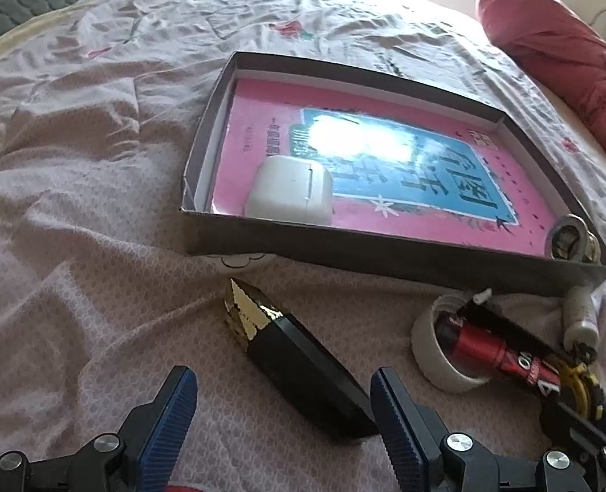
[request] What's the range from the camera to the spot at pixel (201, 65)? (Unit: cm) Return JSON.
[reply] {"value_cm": 31.1}
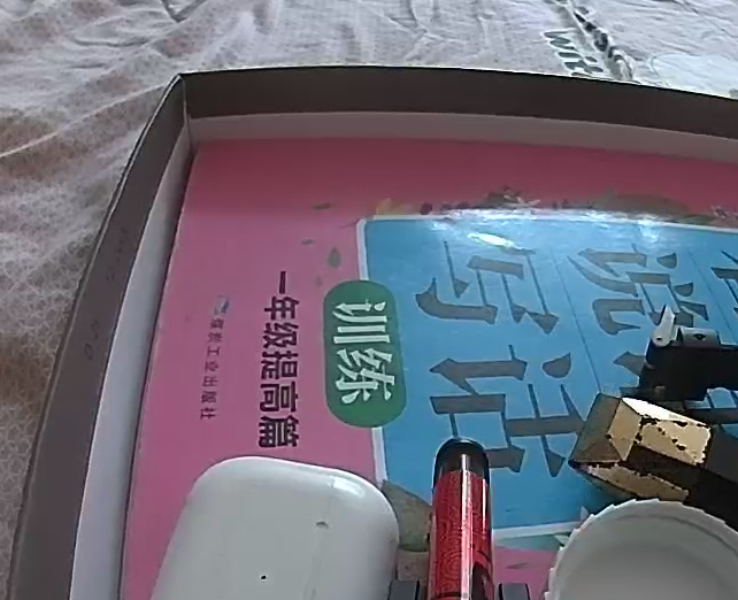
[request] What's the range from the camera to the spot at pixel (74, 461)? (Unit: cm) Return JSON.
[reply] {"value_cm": 13.7}
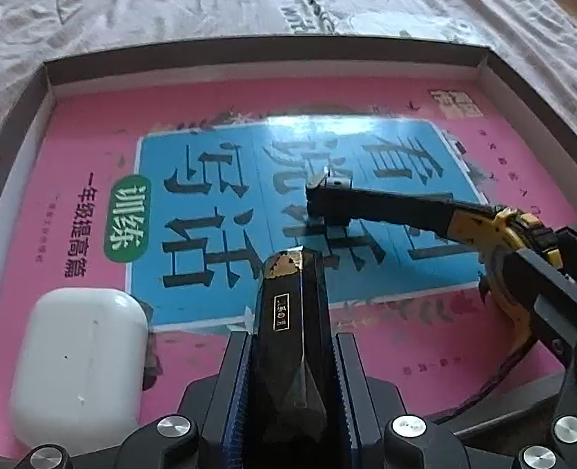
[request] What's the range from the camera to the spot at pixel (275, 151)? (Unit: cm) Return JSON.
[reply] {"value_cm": 21.0}
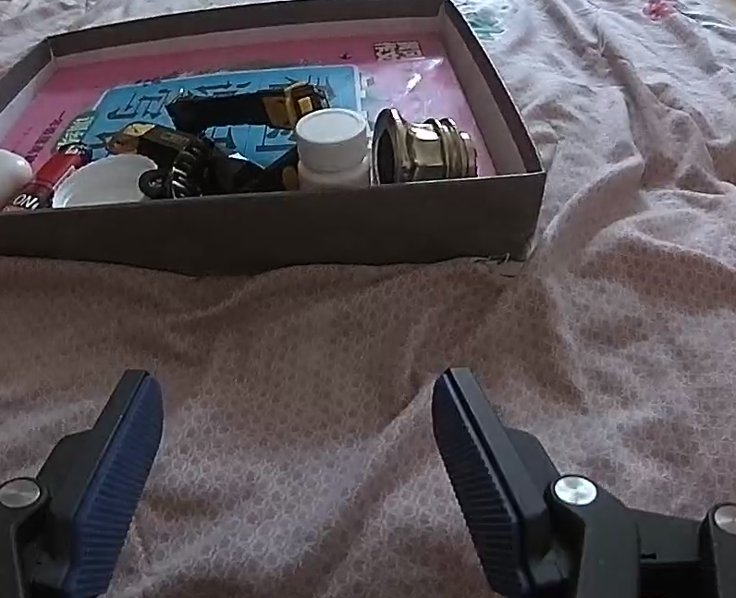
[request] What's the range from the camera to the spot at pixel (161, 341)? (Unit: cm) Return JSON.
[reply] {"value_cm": 19.9}
